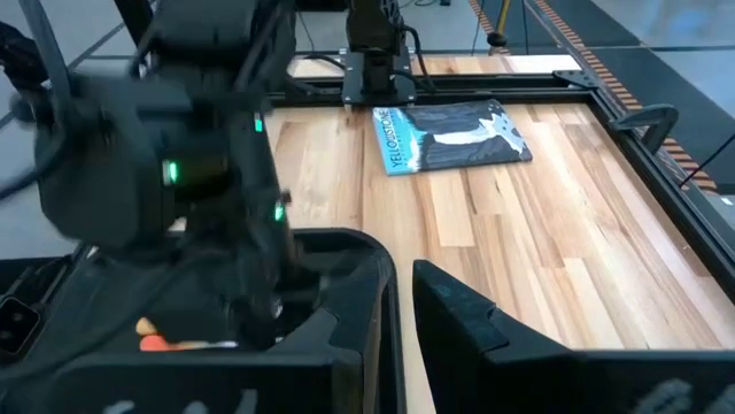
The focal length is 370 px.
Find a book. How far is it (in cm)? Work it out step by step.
Location: (440, 137)
Opposite edges: (379, 142), (515, 127)
Size in the image = √((515 − 379)² + (142 − 127)²) = 137 px
True size ≈ 22.2 cm
Distance = focal length × true size / size in the image = 370 × 22.2 / 137 = 60.0 cm
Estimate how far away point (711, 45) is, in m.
2.798
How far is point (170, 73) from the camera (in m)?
0.215
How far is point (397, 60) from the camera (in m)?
0.700
